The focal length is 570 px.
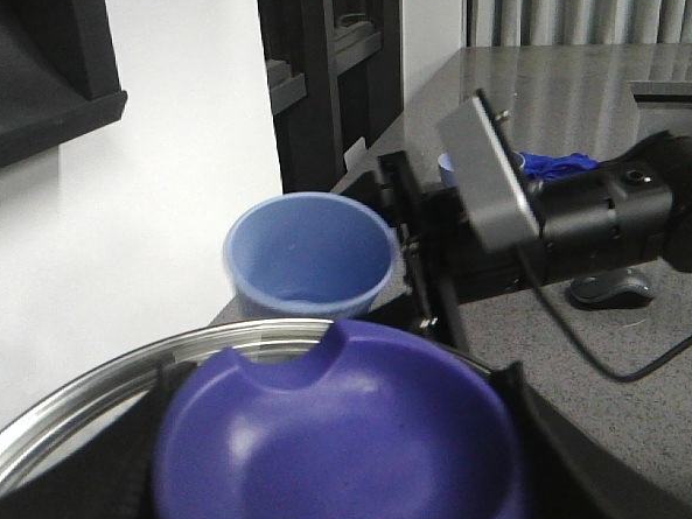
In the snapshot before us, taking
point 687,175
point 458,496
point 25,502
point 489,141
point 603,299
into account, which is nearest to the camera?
point 25,502

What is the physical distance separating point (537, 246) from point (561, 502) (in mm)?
239

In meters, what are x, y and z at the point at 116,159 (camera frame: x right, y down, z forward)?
(-0.212, -0.093, 0.532)

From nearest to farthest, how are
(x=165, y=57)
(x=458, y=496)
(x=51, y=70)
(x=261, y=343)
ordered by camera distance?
(x=458, y=496)
(x=261, y=343)
(x=51, y=70)
(x=165, y=57)

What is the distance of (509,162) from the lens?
25.5 centimetres

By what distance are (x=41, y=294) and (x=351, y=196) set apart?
284 millimetres

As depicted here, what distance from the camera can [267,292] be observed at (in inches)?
13.19

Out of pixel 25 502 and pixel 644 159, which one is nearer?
pixel 25 502

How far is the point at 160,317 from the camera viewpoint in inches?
24.71

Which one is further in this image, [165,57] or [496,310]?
[496,310]

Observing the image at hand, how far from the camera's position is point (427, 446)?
0.304ft

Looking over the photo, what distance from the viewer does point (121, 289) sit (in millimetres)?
562

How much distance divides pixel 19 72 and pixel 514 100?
1.430 meters

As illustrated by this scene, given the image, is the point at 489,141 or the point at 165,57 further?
the point at 165,57

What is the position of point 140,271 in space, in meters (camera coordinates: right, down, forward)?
(-0.208, 0.012, 0.586)

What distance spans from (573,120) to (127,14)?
116.0 centimetres

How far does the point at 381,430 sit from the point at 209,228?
635 mm

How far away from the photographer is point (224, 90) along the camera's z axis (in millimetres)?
698

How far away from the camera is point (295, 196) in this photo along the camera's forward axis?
331 millimetres

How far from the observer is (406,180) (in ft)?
1.102

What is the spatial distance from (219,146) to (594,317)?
0.497 meters

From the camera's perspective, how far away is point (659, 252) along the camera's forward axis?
1.008 ft

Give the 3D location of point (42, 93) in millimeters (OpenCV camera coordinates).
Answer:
(-205, -112, 390)
